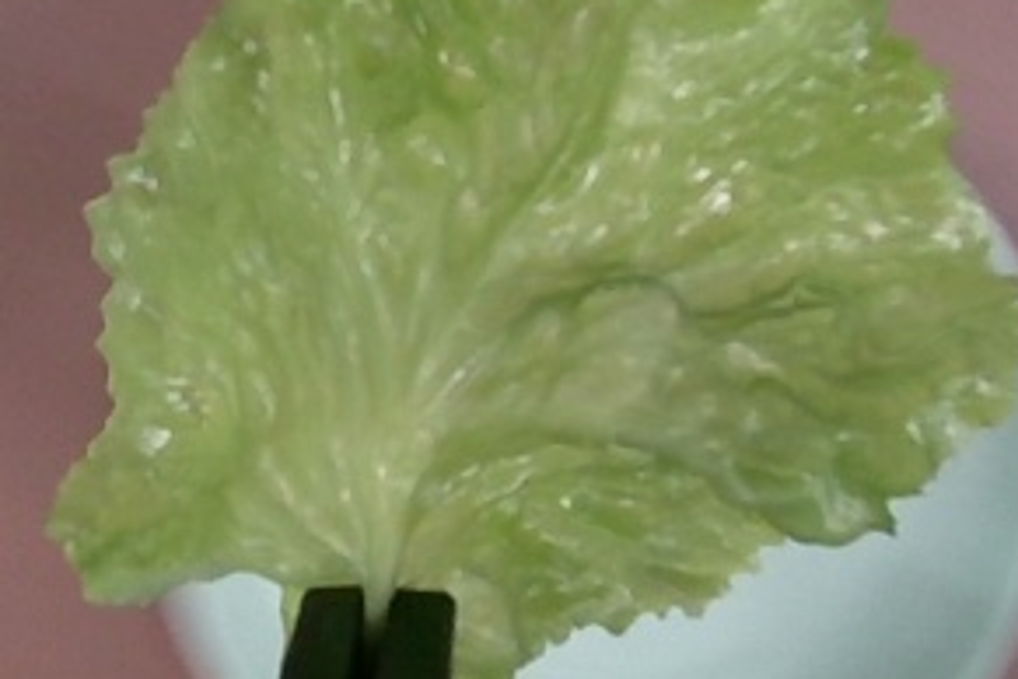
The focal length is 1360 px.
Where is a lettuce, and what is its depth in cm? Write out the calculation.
Location: (543, 243)
Opposite edges: (115, 161), (1009, 395)
Apparent size = sqrt((1009 - 115)^2 + (395 - 161)^2) = 924 px
Real size: about 11.2 cm
Depth = focal length * real size / apparent size = 1360 * 11.2 / 924 = 16.5 cm
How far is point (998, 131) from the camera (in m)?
0.320
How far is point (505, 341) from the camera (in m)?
0.156
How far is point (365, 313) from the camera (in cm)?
15.9
